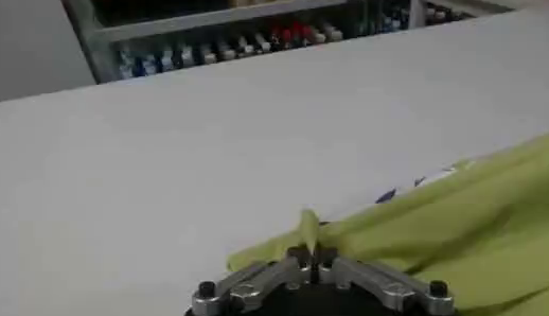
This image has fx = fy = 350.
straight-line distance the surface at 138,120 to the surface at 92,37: 0.85 m
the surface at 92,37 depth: 1.13 m
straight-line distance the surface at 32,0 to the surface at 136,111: 1.50 m
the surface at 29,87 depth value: 1.72 m
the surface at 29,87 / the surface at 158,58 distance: 0.84 m
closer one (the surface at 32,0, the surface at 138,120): the surface at 138,120
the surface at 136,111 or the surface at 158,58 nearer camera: the surface at 136,111
